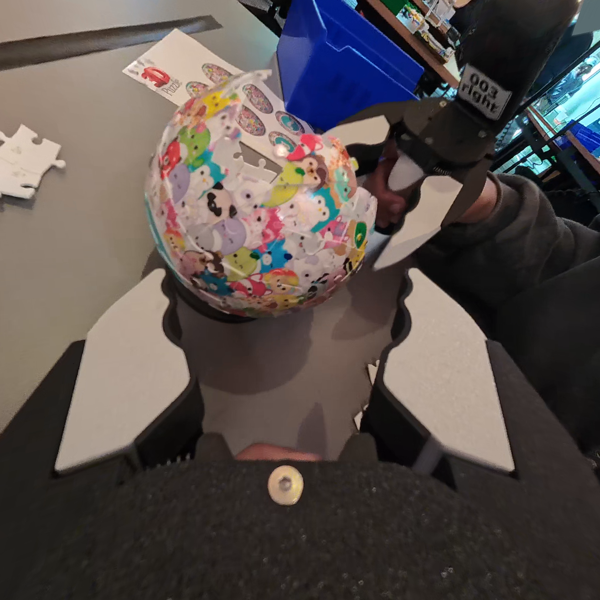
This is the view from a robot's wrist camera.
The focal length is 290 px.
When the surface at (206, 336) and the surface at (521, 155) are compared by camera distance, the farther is the surface at (521, 155).
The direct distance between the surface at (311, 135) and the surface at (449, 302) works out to nine centimetres.
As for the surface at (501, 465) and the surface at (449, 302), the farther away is the surface at (449, 302).
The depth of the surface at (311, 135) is twelve centimetres.
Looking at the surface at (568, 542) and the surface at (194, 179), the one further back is the surface at (194, 179).
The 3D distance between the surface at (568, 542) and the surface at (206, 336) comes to eighteen centimetres.
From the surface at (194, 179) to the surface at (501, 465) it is twelve centimetres.
